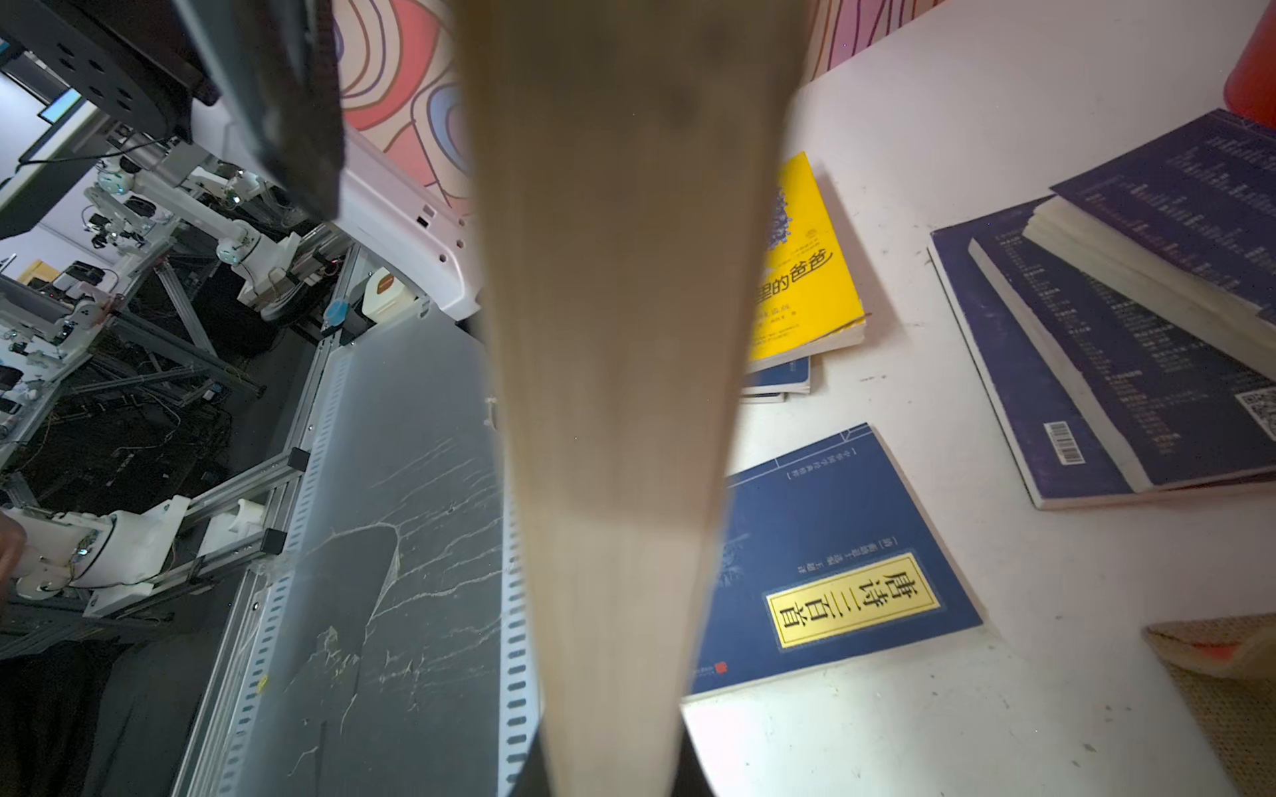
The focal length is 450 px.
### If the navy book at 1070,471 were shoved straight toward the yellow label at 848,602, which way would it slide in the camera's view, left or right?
left

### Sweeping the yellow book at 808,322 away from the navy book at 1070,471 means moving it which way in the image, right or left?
left

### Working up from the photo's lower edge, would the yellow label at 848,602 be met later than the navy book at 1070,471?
no

